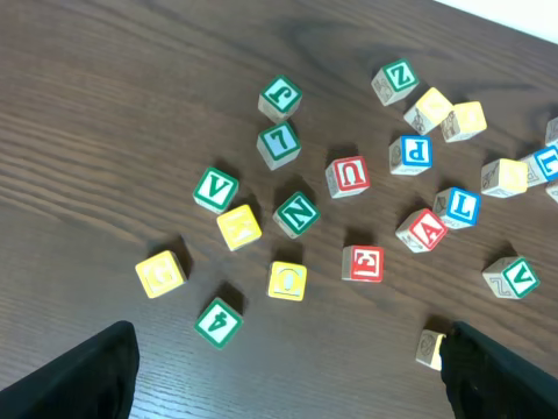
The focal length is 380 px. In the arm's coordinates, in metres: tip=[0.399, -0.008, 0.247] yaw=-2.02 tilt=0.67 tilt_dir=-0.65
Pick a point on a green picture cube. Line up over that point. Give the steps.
Green picture cube: pixel (298, 214)
Spot straight below the gripper: (239, 303)
Offset right in the picture ≈ 0.046 m
Offset up in the picture ≈ 0.077 m
Picture right, in the arm's axes = (cos(yaw), sin(yaw)) = (cos(-2.02), sin(-2.02)) = (-0.434, -0.901)
Picture up, in the arm's axes = (-sin(yaw), cos(yaw)) = (0.901, -0.434)
Move = offset right × picture right + offset up × picture up = 0.046 × (-0.434, -0.901) + 0.077 × (0.901, -0.434) = (0.049, -0.075) m
Target = tip + move = (0.399, -0.008) + (0.049, -0.075) = (0.448, -0.083) m
Length of the move = √(0.049² + (-0.075)²) = 0.090 m
Lined up before the move (within 0.02 m)? 0.090 ≥ 0.02, so no
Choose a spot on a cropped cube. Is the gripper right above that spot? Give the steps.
Cropped cube: pixel (429, 111)
Spot straight below the gripper: (239, 303)
Offset right in the picture ≈ 0.176 m
Offset up in the picture ≈ 0.183 m
Picture right, in the arm's axes = (cos(yaw), sin(yaw)) = (cos(-2.02), sin(-2.02)) = (-0.434, -0.901)
Picture up, in the arm's axes = (-sin(yaw), cos(yaw)) = (0.901, -0.434)
Move = offset right × picture right + offset up × picture up = 0.176 × (-0.434, -0.901) + 0.183 × (0.901, -0.434) = (0.088, -0.238) m
Target = tip + move = (0.399, -0.008) + (0.088, -0.238) = (0.487, -0.246) m
Length of the move = √(0.088² + (-0.238)²) = 0.254 m
Lined up (within 0.02 m)? 0.254 ≥ 0.02, so no
